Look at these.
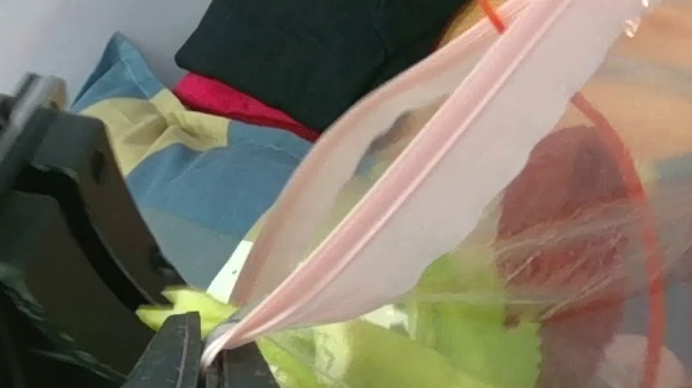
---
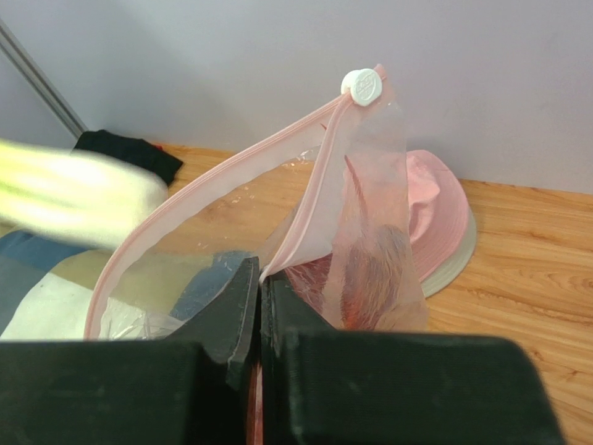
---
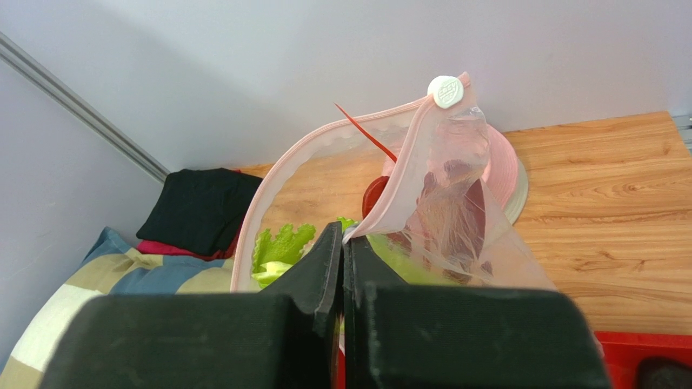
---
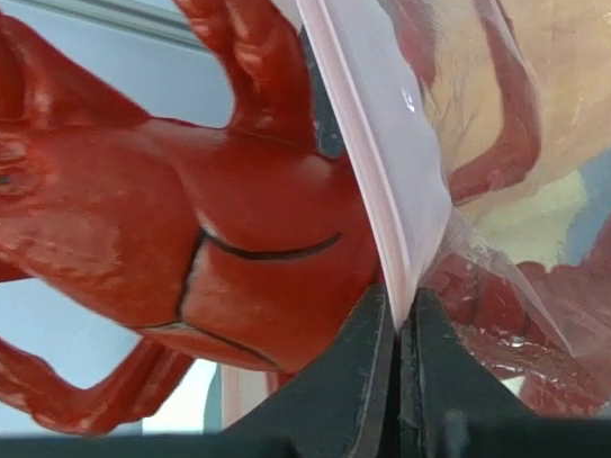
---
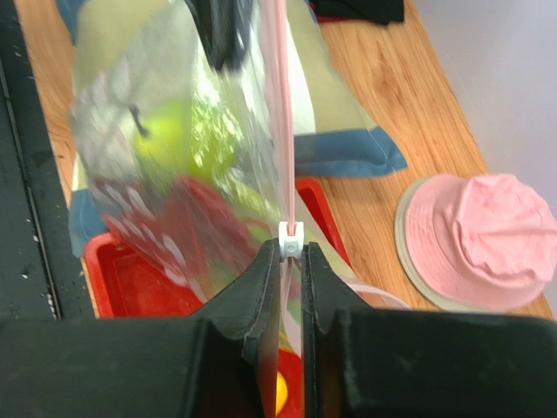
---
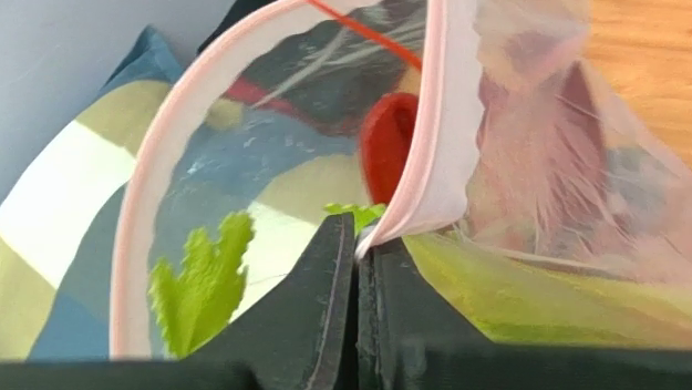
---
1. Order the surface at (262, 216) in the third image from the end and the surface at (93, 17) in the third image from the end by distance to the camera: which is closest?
surface at (262, 216) in the third image from the end
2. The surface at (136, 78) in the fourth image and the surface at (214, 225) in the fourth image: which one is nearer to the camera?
surface at (214, 225) in the fourth image
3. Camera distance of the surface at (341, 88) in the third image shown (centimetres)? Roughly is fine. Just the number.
65
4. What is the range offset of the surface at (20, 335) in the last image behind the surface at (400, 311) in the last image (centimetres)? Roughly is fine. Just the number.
56
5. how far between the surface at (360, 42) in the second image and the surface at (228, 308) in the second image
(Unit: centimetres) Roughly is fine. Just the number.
52
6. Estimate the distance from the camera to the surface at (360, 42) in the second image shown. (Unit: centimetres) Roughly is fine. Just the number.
54
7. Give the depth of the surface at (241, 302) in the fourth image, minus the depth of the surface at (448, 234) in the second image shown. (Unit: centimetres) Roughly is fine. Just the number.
-40
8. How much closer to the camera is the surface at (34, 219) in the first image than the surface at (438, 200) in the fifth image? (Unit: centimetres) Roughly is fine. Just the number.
40
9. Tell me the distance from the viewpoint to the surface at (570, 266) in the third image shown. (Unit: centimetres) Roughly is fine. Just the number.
50
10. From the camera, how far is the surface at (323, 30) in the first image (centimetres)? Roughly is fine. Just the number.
75
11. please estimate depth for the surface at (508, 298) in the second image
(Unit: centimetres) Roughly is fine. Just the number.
56
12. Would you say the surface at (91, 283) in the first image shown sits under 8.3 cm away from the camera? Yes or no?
No.
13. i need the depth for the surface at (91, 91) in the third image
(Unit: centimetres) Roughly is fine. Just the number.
77
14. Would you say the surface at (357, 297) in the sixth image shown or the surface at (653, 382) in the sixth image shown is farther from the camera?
surface at (357, 297) in the sixth image shown
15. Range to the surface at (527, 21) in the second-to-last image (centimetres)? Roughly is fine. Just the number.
57
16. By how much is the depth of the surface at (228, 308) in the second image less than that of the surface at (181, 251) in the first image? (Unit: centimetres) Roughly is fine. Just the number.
45
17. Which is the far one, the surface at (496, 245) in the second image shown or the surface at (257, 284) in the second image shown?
surface at (496, 245) in the second image shown
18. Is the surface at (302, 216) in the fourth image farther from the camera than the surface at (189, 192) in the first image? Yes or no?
No.
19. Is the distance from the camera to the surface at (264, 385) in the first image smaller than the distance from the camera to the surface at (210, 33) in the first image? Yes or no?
Yes.
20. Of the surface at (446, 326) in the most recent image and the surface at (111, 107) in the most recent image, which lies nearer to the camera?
surface at (446, 326) in the most recent image
